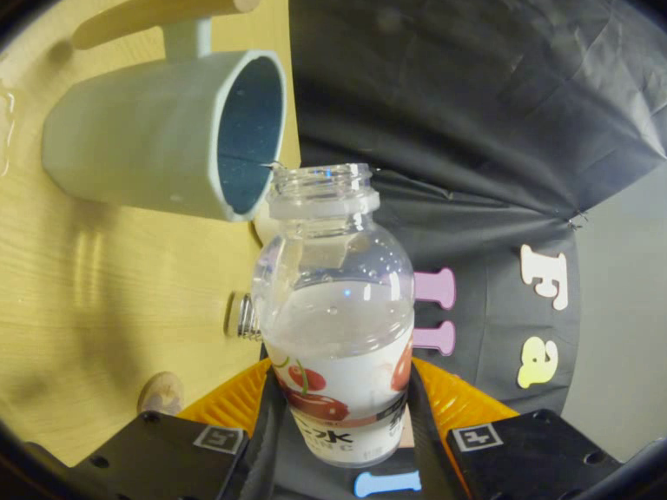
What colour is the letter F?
Cream or off-white

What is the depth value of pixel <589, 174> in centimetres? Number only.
80.2

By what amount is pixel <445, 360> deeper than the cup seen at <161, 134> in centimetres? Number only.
71.7

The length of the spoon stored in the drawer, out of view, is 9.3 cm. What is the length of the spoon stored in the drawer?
The spoon stored in the drawer is 9.3 cm long.

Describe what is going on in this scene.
A gripper with orange fingers holds an open clear bottle with a fruit-patterned label, its mouth close to a pale mug-like container lying sideways in the view. Behind them are a light wood-look surface and a black sheet. Several colourful letter shapes are scattered on the black sheet.

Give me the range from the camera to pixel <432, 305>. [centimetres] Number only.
88.4

